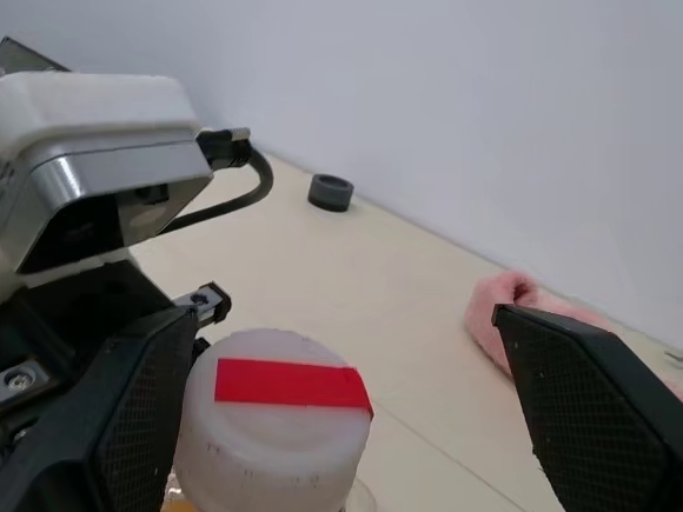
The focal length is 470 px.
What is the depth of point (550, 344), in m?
0.08
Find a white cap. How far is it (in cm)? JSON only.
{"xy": [267, 470], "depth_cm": 8.6}
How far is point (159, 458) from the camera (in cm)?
7.7
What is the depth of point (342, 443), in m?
0.09
